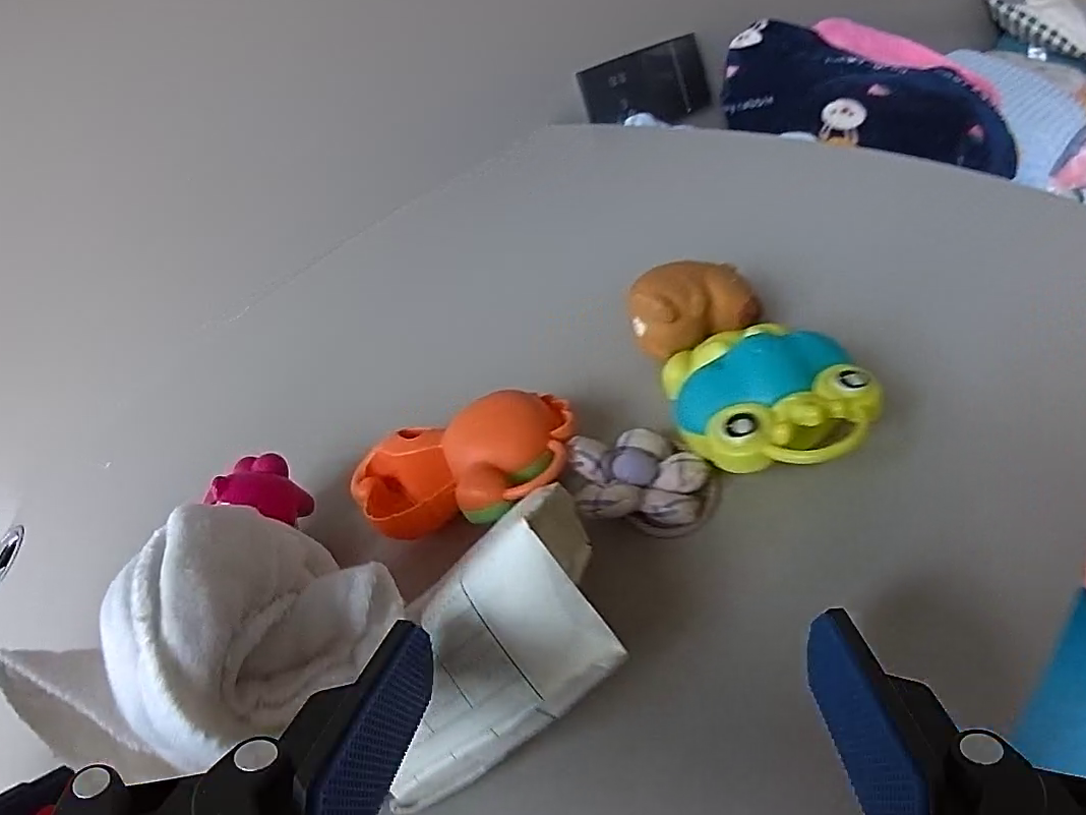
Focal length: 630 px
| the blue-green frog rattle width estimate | 5.7 centimetres |
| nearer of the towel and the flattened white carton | the towel |
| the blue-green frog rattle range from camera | 16.1 centimetres |
